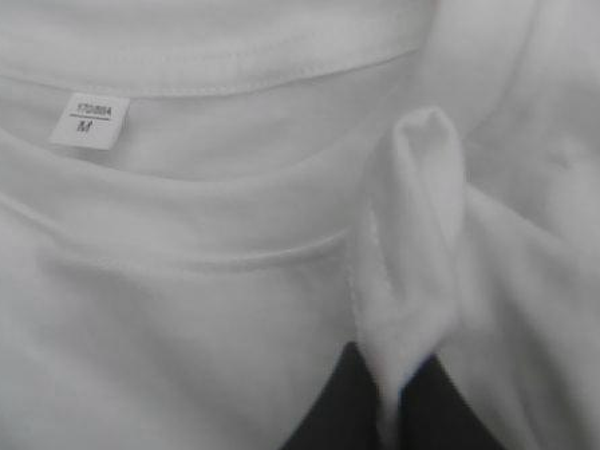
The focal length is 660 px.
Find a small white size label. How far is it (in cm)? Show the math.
Location: (89, 123)
Opposite edges: (86, 147), (91, 94)
Apparent size = √((91 − 86)² + (147 − 94)²) = 53 px
Actual size ≈ 1.4 cm
Depth = focal length × actual size ÷ apparent size = 660 × 1.4 ÷ 53 = 17.4 cm
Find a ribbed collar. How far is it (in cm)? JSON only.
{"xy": [257, 52], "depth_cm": 15.8}
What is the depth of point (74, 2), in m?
0.167
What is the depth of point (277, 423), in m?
0.159
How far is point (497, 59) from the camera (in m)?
0.142
